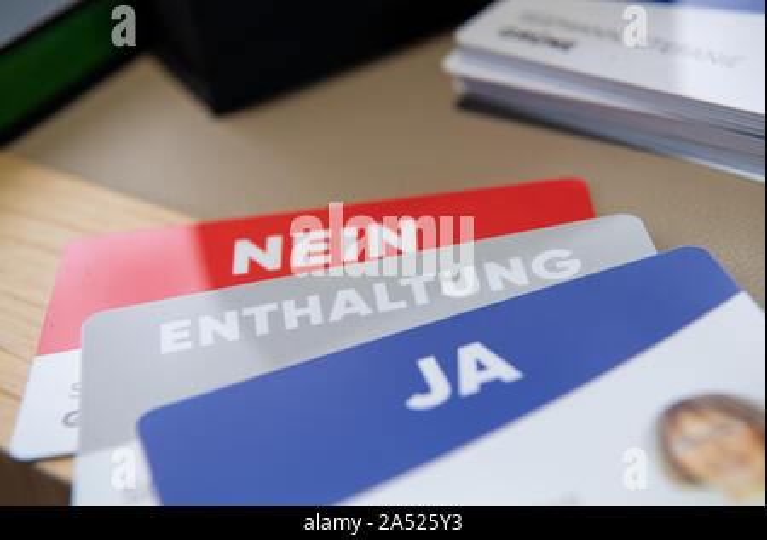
- physical length of the red voting card seen at (225, 266): 8.5 cm.
- depth to the red voting card seen at (225, 266): 16.7 cm.
